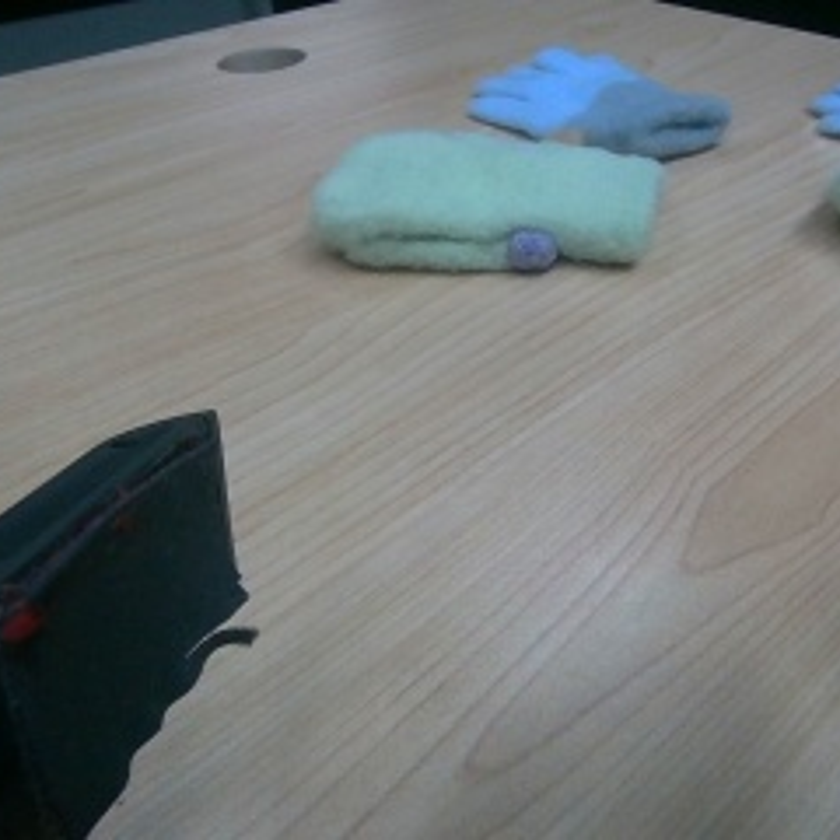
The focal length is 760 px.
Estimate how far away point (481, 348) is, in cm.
21.6
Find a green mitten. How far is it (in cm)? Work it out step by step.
Position in the image: (435, 201)
Endpoints: (316, 203), (656, 203)
Apparent size = 656 - 316 = 340 px
True size ≈ 10.8 cm
Distance from the camera = focal length × true size / apparent size = 760 × 10.8 / 340 = 24.1 cm
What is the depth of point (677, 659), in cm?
14.0
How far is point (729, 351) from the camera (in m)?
0.212
